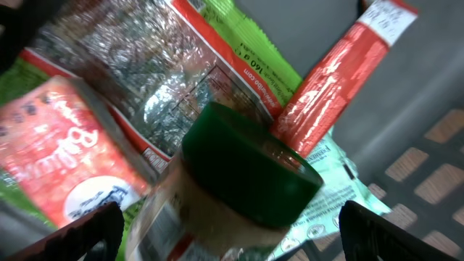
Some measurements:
A rangefinder aimed at the green lid accidentally measured the green packet at 235,27 instead. Is the resulting reading for the green lid too low or too high? Too high.
A person stands across from the camera looking straight at it. To that person, is the green packet at 235,27 on the right or left side of the barcode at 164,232? Left.
If you scanned the image starting at its left edge, which would you reach last, the barcode or the green packet at 235,27? The green packet.
